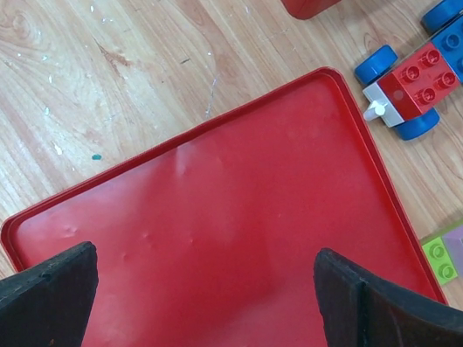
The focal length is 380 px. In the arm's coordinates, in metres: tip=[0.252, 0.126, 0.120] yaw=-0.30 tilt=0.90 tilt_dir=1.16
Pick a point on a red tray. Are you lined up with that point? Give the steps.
Red tray: pixel (209, 218)
Spot straight below the gripper: (192, 237)
Gap right in the picture ≈ 0.011 m
Gap up in the picture ≈ 0.012 m
Picture right, in the arm's axes = (cos(yaw), sin(yaw)) = (cos(-0.30), sin(-0.30)) = (0.955, -0.296)
Picture up, in the arm's axes = (-sin(yaw), cos(yaw)) = (0.296, 0.955)
Move = gap right · picture right + gap up · picture up = 0.011 · (0.955, -0.296) + 0.012 · (0.296, 0.955) = (0.014, 0.008) m
Goal = tip + move = (0.252, 0.126) + (0.014, 0.008) = (0.266, 0.134) m
Distance to move = √(0.014² + 0.008²) = 0.016 m
Lined up (within 0.02 m)? 0.016 < 0.02, so yes
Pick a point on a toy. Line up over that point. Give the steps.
Toy: pixel (461, 57)
Spot straight below the gripper: (192, 237)
Gap right in the picture ≈ 0.158 m
Gap up in the picture ≈ 0.108 m
Picture right, in the arm's axes = (cos(yaw), sin(yaw)) = (cos(-0.30), sin(-0.30)) = (0.955, -0.296)
Picture up, in the arm's axes = (-sin(yaw), cos(yaw)) = (0.296, 0.955)
Move = gap right · picture right + gap up · picture up = 0.158 · (0.955, -0.296) + 0.108 · (0.296, 0.955) = (0.183, 0.056) m
Goal = tip + move = (0.252, 0.126) + (0.183, 0.056) = (0.435, 0.182) m
Distance to move = √(0.183² + 0.056²) = 0.191 m
Already lined up (within 0.02 m)? 0.191 ≥ 0.02, so no
